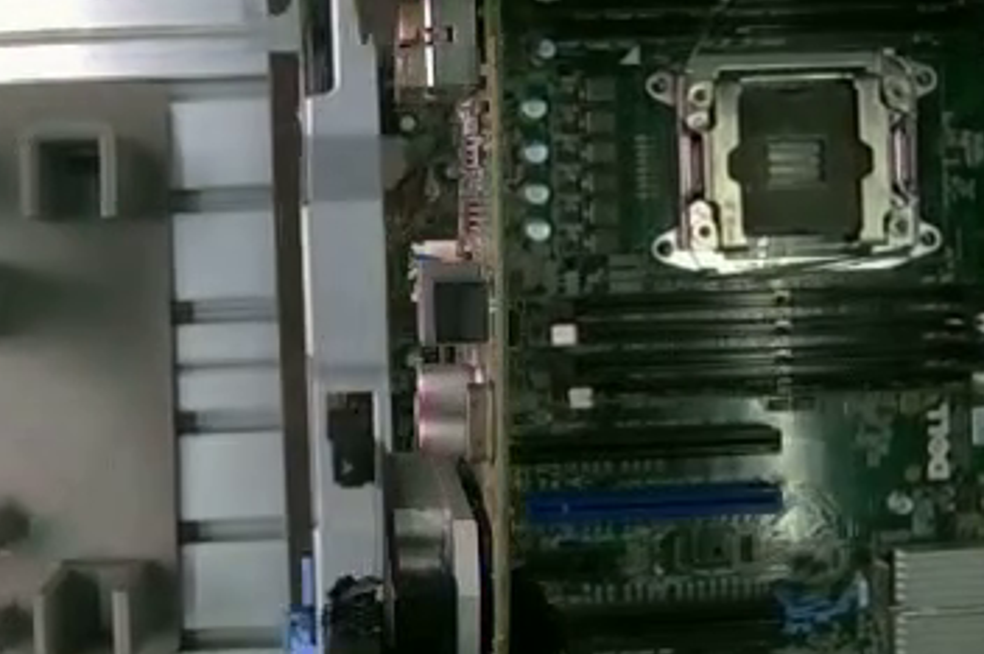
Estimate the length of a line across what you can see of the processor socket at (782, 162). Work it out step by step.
True size ≈ 8.3 cm
Edges: (681, 164), (916, 160)
Size in pixels = √((916 - 681)² + (164 - 160)²) = 235 px
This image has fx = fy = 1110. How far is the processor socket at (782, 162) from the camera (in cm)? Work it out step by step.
Depth = focal length · true size / size in pixels = 1110 · 8.3 / 235 = 39.2 cm
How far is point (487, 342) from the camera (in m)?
0.146
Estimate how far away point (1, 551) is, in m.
0.397
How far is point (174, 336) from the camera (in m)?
0.400
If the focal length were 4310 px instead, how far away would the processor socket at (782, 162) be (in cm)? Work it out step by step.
Depth = focal length · true size / size in pixels = 4310 · 8.3 / 235 = 152.2 cm
